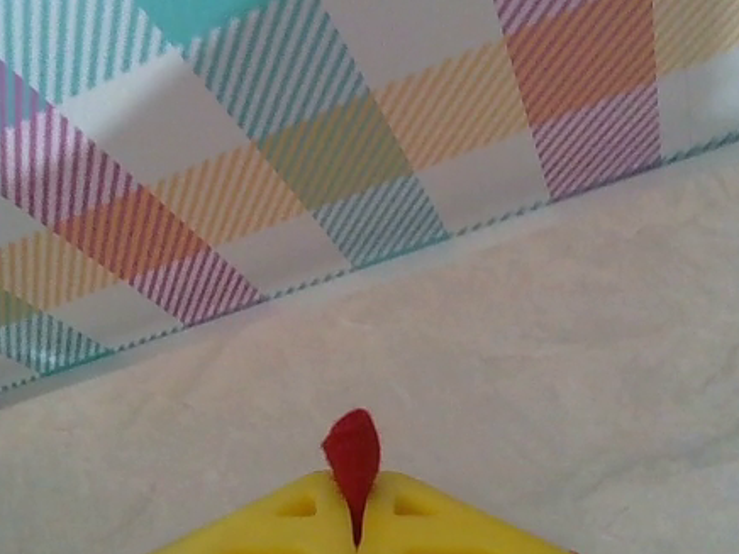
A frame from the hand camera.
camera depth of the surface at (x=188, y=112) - 41.3 cm
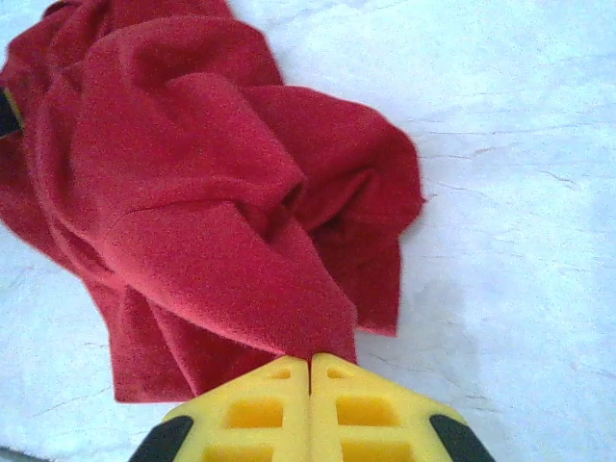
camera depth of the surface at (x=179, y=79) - 22.7 cm
